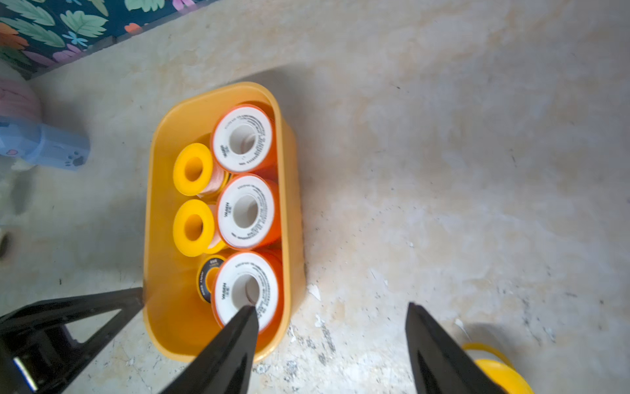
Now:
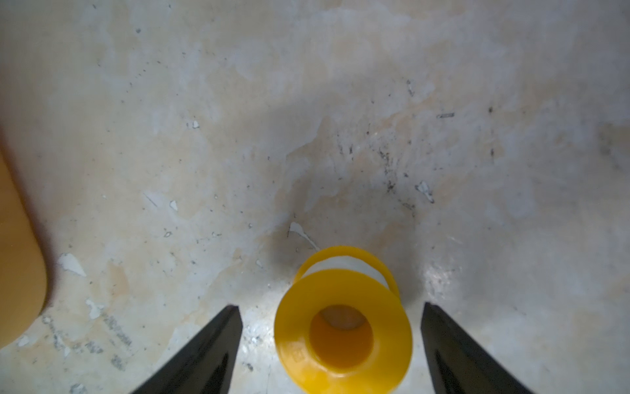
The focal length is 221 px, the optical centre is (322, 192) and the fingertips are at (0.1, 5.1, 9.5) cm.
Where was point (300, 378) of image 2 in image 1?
out of view
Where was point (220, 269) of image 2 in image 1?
[404, 328]
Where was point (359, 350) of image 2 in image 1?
out of view
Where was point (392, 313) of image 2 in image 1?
out of view
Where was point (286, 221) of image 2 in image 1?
[454, 317]
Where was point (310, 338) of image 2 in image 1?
out of view
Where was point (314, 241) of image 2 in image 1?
[469, 335]
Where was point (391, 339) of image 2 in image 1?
out of view
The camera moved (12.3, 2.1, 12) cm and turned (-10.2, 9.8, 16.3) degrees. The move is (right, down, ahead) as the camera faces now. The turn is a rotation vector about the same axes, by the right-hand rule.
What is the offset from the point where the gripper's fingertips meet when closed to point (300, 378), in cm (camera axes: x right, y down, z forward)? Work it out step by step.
In image 1: out of view, so can't triangulate
Depth ≈ 9.5 cm
Right of the camera ≈ -0.9 cm
Down from the camera ≈ 7.5 cm
Offset = (right, down, depth) - fingertips = (-0.9, 7.5, 9.5) - (0.1, 5.1, 9.5) = (-1.0, 2.4, 0.0) cm
Would closing now pinch that exact spot? no
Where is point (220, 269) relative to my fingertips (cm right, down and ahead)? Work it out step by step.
In image 1: (404, 328)
Lens distortion: small
With the camera's turn undone = (404, 328) rotated by (10.2, -9.8, -16.3) degrees = (384, 254)
Disparity in x = 384 - 220 = 164 px
Pixels from centre = 384 - 322 = 62 px
Depth = (focal length * move right - pixels from centre * move ahead) / disparity = (221 * 12.3 - 62 * 12) / 164 = (2718.3 - 744) / 164 = 1974.3 / 164 = 12.0 cm
Right of the camera ≈ -5.6 cm
Down from the camera ≈ 3.9 cm
Offset = (right, down, depth) - fingertips = (-5.6, 3.9, 12.0) - (0.1, 5.1, 9.5) = (-5.7, -1.2, 2.5) cm
Would closing now pinch that exact spot? no
